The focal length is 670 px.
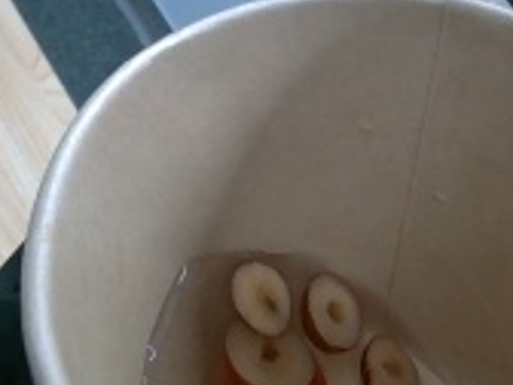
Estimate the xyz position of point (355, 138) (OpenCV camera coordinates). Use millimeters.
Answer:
(18, -10, 117)

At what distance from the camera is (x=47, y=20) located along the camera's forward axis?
1.559 metres

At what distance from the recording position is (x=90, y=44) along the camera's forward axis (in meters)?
1.613

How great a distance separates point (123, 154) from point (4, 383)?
30 mm

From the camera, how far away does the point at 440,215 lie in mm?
120

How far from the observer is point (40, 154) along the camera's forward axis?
1.533 ft

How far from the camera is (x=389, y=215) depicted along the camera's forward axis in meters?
0.127

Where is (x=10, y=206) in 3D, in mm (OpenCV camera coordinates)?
(-153, 8, 424)

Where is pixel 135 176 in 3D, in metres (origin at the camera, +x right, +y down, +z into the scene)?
(-0.016, -0.002, 0.090)

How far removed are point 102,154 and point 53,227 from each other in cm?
1.3

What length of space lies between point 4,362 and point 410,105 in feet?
0.234

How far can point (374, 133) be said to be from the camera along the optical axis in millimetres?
115

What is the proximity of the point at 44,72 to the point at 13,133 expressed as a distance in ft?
0.248

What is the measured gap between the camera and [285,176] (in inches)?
4.77

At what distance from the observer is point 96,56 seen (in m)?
1.599

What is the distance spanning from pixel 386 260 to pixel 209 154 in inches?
1.96

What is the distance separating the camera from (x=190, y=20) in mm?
1708
